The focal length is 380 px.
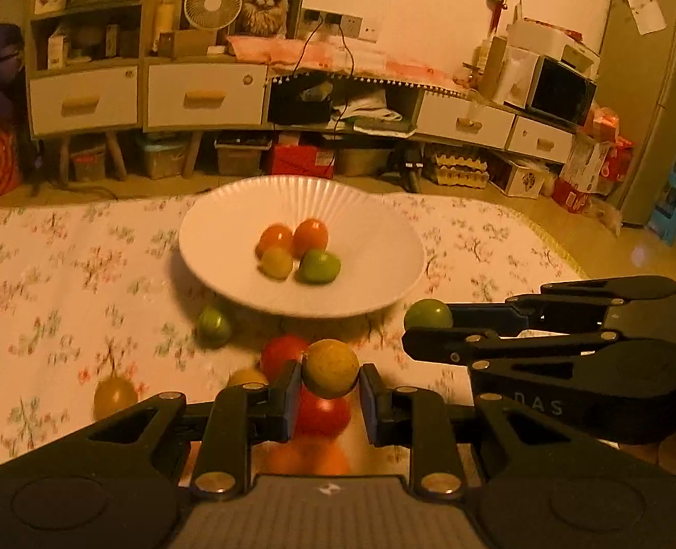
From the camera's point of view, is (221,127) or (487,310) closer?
(487,310)

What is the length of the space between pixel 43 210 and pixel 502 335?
46.0cm

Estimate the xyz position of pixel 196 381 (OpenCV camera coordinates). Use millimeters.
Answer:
(-93, 70, 233)

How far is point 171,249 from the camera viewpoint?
1.097 feet

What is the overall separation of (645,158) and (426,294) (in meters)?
2.08

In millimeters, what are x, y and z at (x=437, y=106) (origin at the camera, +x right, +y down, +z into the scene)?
(362, -609, 1259)

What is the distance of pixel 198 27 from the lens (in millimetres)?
971

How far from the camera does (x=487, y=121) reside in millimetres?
1363

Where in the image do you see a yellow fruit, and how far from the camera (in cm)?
[329,367], 14.3 cm

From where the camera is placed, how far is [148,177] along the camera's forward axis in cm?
113.4

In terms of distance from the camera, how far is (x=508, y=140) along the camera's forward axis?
1.45 meters

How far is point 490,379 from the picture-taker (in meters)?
0.13

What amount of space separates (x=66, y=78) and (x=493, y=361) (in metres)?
1.23

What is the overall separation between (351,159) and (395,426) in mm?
1322

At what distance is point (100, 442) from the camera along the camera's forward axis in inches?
2.46

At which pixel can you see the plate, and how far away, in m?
(392, 285), 0.298 m

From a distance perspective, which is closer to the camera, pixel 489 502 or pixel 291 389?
pixel 489 502

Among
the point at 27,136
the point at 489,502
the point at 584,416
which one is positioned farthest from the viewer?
the point at 27,136

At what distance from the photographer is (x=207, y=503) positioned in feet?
0.18
